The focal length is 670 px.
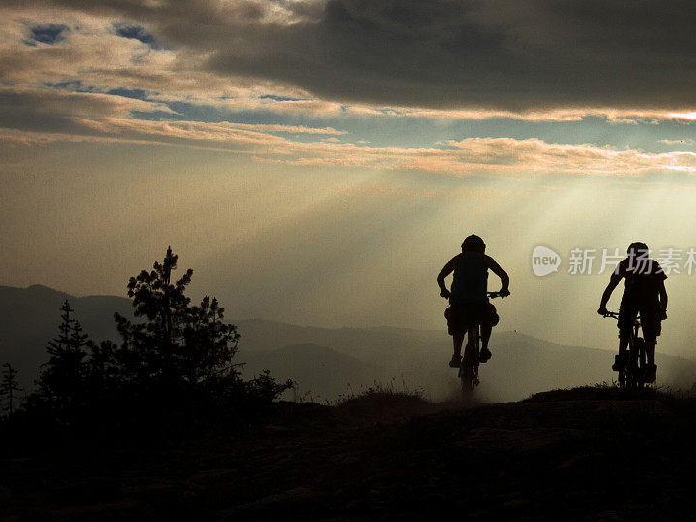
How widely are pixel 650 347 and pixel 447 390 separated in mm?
5355

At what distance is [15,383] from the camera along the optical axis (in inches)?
2074

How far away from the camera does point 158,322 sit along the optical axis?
1120 centimetres

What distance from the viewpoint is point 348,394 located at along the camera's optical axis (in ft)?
44.1

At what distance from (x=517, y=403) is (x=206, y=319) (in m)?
5.53

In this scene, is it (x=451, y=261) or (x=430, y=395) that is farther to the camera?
(x=430, y=395)

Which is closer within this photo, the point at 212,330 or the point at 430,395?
the point at 212,330

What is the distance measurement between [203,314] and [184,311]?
13.2 inches

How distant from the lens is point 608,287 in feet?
37.3

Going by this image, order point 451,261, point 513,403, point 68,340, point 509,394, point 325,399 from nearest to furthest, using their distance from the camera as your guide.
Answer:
point 513,403 → point 451,261 → point 325,399 → point 509,394 → point 68,340

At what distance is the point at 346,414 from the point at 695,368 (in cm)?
2373

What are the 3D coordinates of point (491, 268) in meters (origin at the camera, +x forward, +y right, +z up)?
(10.87, 2.36, -0.13)

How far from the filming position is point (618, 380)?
11.5 m

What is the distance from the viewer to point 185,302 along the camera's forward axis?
37.6ft

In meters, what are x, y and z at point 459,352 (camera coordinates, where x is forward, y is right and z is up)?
(11.06, 1.86, -1.52)

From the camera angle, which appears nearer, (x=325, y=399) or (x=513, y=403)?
(x=513, y=403)

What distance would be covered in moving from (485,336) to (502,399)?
3322 mm

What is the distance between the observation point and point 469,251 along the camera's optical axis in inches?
426

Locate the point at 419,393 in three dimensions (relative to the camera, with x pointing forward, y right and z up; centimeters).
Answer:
(1333, 143, -265)

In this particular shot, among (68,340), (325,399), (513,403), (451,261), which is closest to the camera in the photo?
(513,403)

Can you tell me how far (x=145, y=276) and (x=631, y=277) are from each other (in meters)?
8.11

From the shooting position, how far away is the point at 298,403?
1183 centimetres

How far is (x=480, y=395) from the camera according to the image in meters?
13.7
